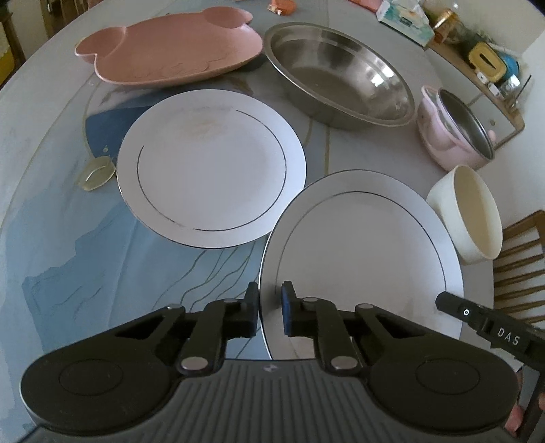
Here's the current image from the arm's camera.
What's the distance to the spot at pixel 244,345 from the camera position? Around 17.1 cm.
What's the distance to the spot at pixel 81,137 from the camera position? Around 18.9 cm.
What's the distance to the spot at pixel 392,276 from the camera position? Around 20.0 cm.
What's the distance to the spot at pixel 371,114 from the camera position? Around 28.6 cm.
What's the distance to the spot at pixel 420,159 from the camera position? Around 29.7 cm.
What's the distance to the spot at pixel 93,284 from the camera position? Around 15.6 cm.
